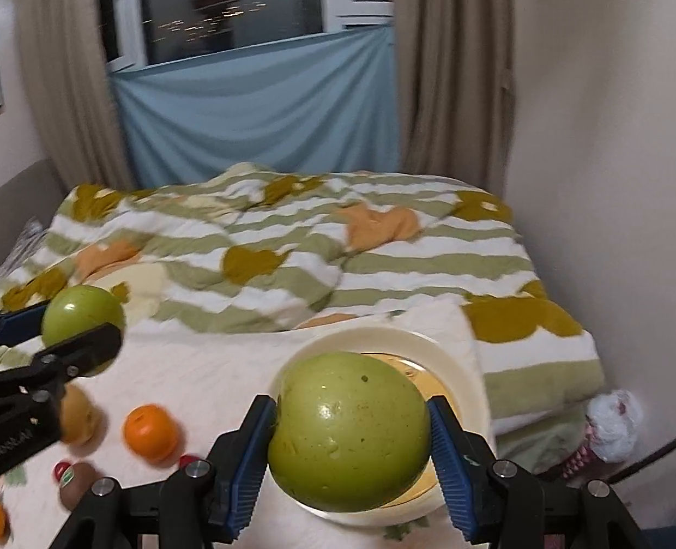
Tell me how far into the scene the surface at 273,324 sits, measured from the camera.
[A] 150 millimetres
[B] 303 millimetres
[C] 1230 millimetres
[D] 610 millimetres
D
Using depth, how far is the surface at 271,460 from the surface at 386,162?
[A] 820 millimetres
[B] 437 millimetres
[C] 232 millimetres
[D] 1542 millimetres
D
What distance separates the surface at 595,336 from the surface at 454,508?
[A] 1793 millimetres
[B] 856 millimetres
B
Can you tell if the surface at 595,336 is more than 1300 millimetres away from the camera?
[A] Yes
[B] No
B
